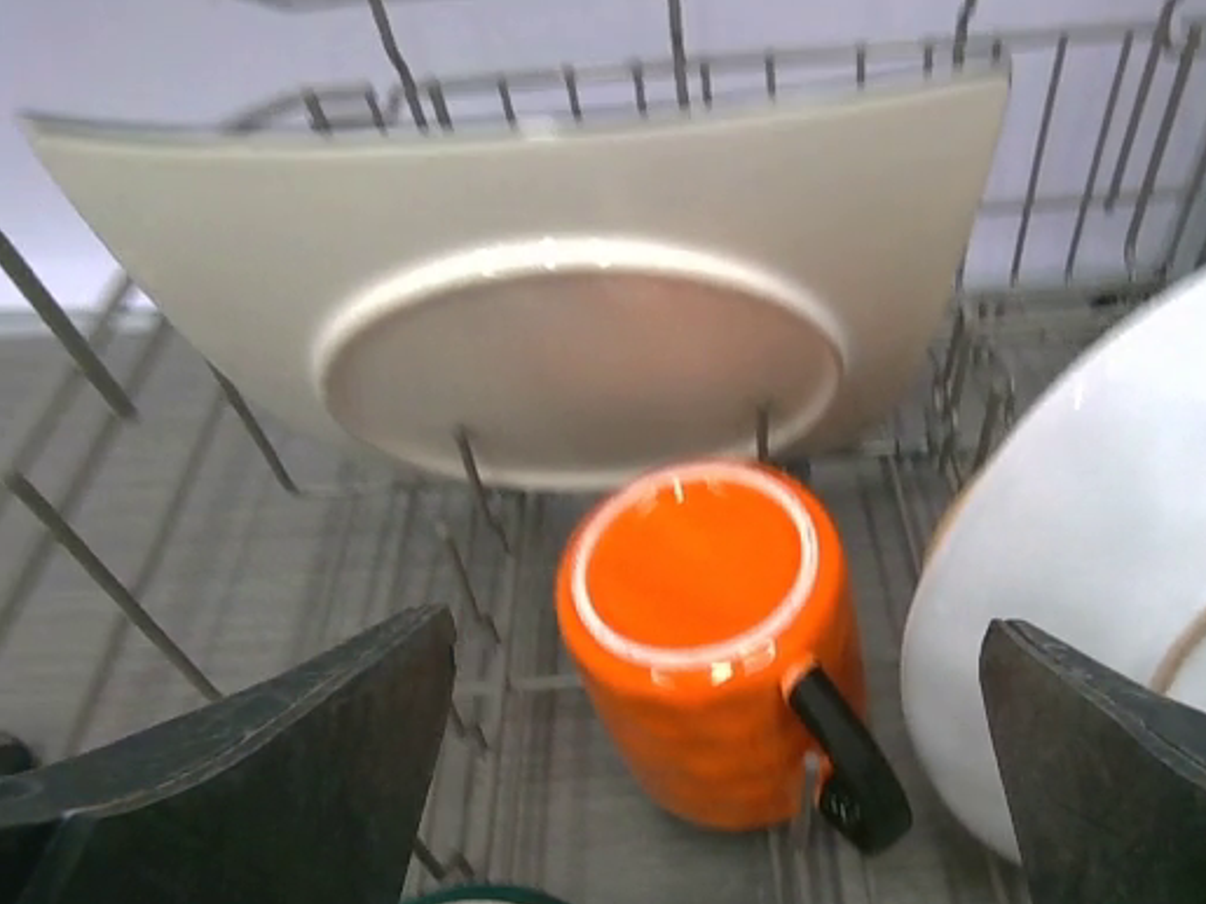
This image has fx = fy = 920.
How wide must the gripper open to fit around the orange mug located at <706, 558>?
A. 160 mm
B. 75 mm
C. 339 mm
B
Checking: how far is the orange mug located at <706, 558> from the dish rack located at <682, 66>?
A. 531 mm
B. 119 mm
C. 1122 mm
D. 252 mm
D
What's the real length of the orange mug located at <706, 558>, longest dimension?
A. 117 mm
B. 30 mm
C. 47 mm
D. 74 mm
A
